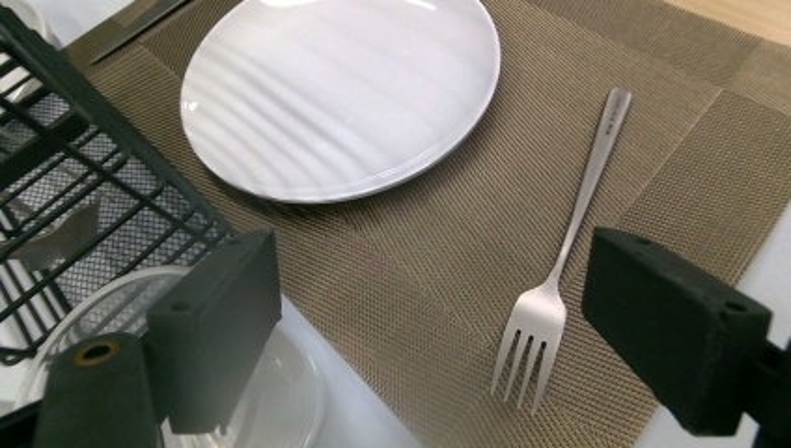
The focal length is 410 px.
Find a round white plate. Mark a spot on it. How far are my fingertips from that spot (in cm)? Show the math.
Where the fingertips would meet: at (426, 254), depth: about 11.2 cm
Round white plate: at (338, 88), depth: about 25.8 cm
Ahead = object depth - fingertip depth = 25.8 - 11.2 = 14.6 cm
Right of the fingertips: about -4.4 cm
Down from the fingertips: about -9.5 cm
Distance = sqrt(ahead^2 + right^2 + down^2) = sqrt(14.6^2 + (-4.4)^2 + (-9.5)^2) = 18.0 cm
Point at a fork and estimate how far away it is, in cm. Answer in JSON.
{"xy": [536, 322], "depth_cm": 18.4}
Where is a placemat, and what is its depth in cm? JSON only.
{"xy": [411, 262], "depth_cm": 20.7}
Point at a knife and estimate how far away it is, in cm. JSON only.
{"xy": [129, 32], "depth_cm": 32.3}
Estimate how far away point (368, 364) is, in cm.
18.8
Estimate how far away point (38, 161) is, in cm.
10.4
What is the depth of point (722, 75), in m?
0.23
